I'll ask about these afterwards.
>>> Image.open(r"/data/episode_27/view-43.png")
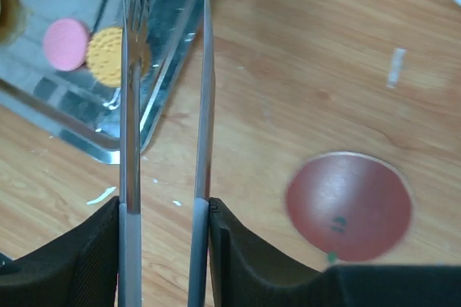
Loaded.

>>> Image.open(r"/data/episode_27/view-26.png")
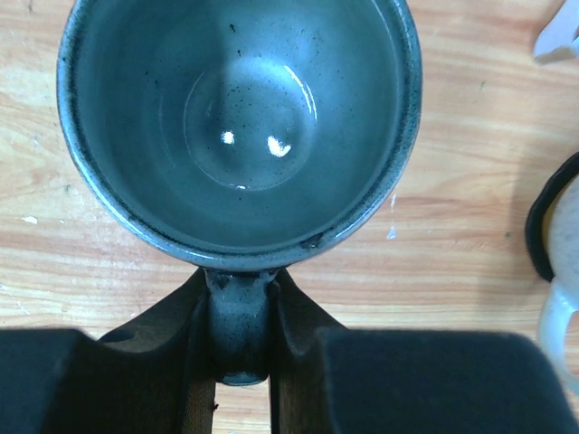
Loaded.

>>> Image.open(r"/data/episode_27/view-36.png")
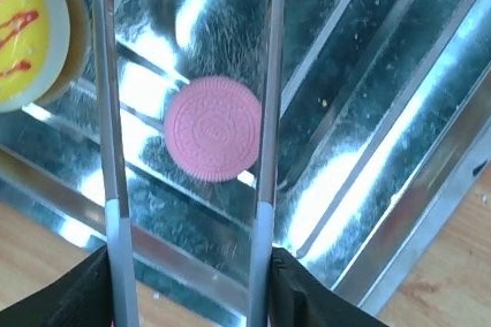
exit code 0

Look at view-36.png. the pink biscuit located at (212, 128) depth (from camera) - 8.5 inches
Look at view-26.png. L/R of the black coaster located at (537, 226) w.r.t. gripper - right
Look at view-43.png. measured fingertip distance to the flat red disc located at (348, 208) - 6.6 inches
